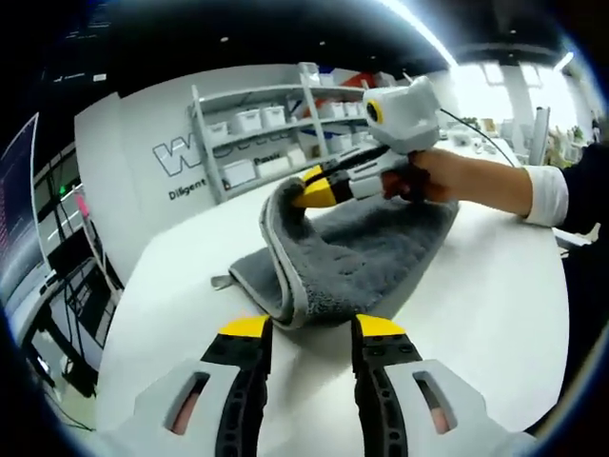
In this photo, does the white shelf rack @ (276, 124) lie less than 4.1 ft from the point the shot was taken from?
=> no
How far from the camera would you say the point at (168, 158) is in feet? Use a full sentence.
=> From the viewpoint of this photo, the point at (168, 158) is 6.4 ft away.
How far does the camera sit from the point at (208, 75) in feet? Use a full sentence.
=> The point at (208, 75) sits 6.4 ft from the camera.
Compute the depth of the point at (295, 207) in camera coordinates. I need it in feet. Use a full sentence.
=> From where the picture was taken, the point at (295, 207) is about 0.9 ft away.
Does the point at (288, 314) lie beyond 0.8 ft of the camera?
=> no
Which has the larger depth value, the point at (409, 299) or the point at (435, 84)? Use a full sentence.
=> Out of the point at (409, 299) and the point at (435, 84), the one further from the camera is the point at (435, 84).
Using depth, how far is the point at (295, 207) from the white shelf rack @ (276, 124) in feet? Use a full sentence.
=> In the real scene, the point at (295, 207) and the white shelf rack @ (276, 124) are separated by 7.5 ft, point to point.
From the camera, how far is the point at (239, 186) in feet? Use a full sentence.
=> The distance from the camera to the point at (239, 186) is 7.2 ft.
